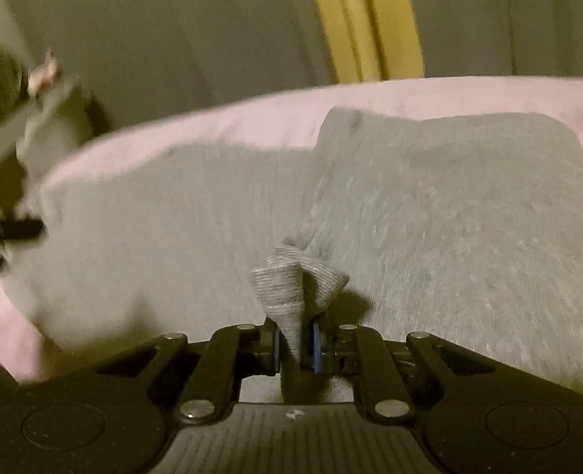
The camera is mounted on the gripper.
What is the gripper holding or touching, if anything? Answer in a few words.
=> A pinched fold of grey fabric
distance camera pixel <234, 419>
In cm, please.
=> 6 cm
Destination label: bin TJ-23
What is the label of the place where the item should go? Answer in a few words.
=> Bin TJ-23
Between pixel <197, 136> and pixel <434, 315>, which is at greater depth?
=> pixel <197, 136>
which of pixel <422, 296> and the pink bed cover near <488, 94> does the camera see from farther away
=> the pink bed cover near <488, 94>
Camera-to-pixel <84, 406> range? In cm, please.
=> 5 cm
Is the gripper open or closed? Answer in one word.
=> Closed
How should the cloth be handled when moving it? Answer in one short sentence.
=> Keep a firm pinch on it and lift slowly so it doesn't slip or bunch up.
